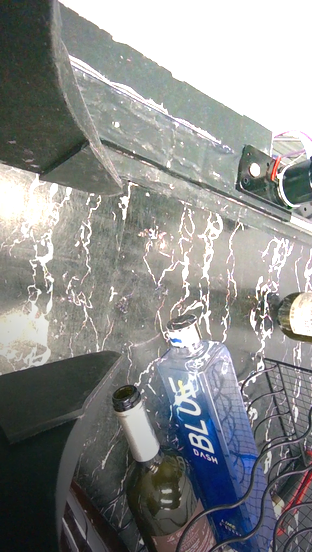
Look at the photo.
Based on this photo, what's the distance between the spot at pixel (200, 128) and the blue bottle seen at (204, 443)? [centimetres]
Approx. 38.3 cm.
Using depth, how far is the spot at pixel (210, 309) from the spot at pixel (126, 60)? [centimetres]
Approx. 32.2 cm.
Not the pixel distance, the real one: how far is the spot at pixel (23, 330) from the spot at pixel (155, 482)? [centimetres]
Approx. 19.9 cm.
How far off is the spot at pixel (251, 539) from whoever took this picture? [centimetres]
Approx. 32.5 cm.
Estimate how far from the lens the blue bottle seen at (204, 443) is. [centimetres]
Approx. 30.0 cm.
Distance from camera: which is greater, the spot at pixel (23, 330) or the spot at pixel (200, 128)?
The spot at pixel (200, 128).
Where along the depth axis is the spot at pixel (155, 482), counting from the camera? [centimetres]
Approx. 27.6 cm.
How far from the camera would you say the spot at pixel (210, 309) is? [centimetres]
Approx. 38.6 cm.
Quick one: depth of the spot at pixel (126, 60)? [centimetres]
Approx. 32.5 cm.
